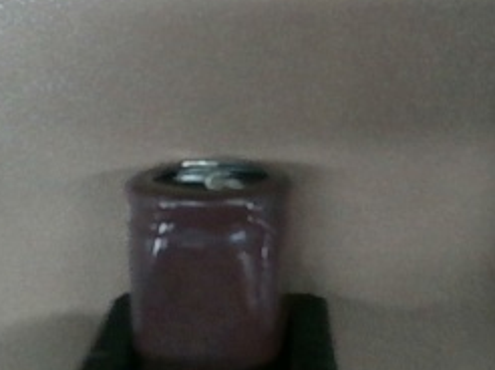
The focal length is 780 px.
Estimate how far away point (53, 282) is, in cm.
15.7
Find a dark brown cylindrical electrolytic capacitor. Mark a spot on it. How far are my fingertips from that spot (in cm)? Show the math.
Where the fingertips would meet: at (219, 369), depth: about 16.4 cm
Dark brown cylindrical electrolytic capacitor: at (206, 216), depth: about 13.0 cm
Forward = object depth - fingertip depth = 13.0 - 16.4 = -3.4 cm
Right of the fingertips: about 0.0 cm
Down from the fingertips: about -3.9 cm
Distance = sqrt(forward^2 + right^2 + down^2) = sqrt((-3.4)^2 + 0.0^2 + (-3.9)^2) = 5.2 cm
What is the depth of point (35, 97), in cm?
15.4
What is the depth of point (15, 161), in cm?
15.5
